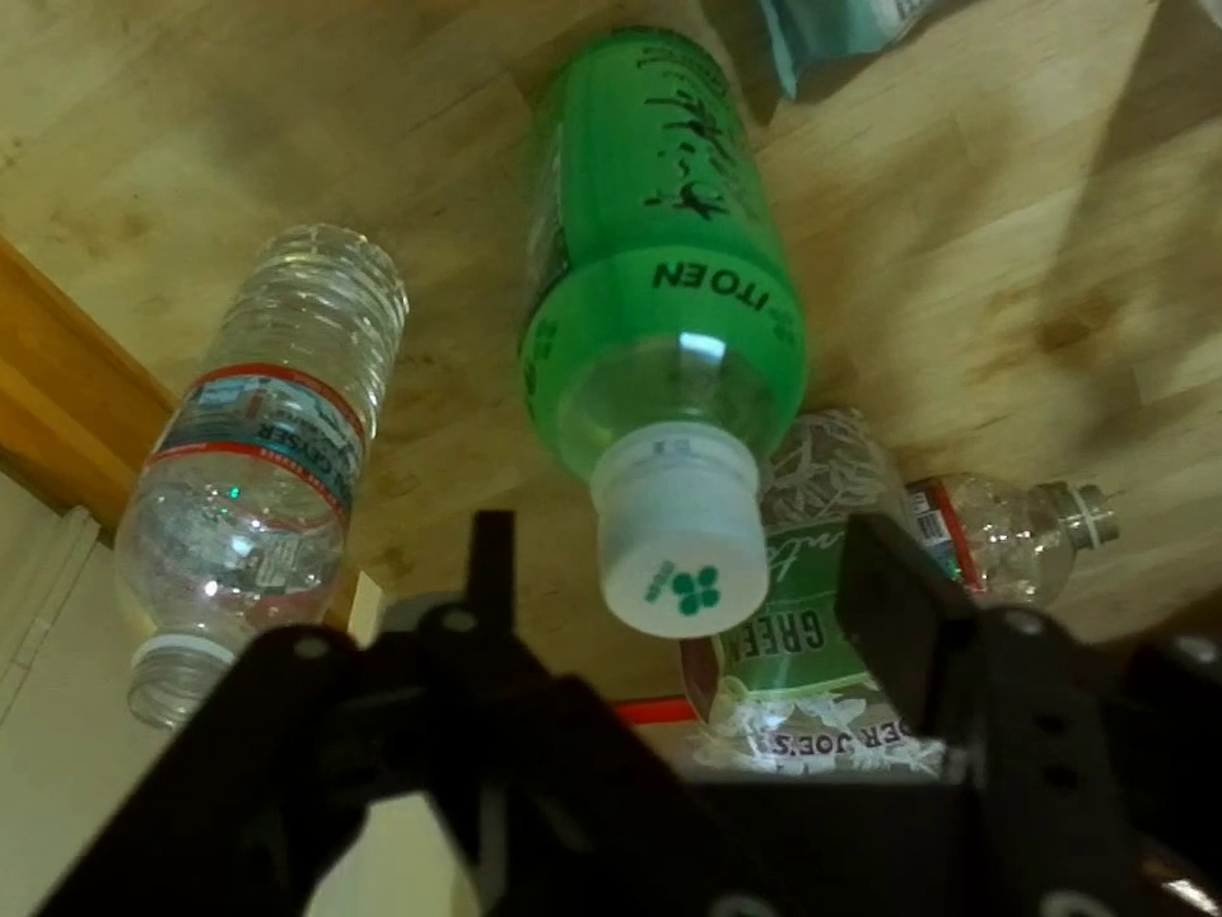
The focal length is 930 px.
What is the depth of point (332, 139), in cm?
33.2
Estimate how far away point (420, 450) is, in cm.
42.9
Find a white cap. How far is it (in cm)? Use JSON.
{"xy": [684, 549], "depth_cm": 15.8}
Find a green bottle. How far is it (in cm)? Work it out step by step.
Pixel: (670, 293)
Endpoints: (521, 370), (793, 287)
Size in pixels = sqrt((793 - 521)^2 + (370 - 287)^2) = 284 px
True size: about 6.0 cm
Depth = focal length * true size / size in pixels = 930 * 6.0 / 284 = 19.6 cm
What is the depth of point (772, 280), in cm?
19.5
